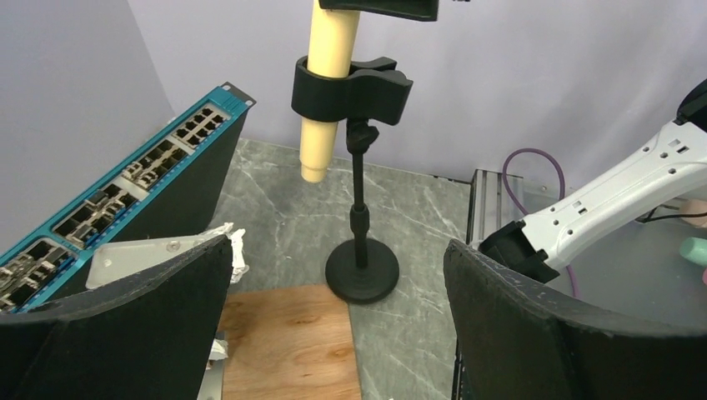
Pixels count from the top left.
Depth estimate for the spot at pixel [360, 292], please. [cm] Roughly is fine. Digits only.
52
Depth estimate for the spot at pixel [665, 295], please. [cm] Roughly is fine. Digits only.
55
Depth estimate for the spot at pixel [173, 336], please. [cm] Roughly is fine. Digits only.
10
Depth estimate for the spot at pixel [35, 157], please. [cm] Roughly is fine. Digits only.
58
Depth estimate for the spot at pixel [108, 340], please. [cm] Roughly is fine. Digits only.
7
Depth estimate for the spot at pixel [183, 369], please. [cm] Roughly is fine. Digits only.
11
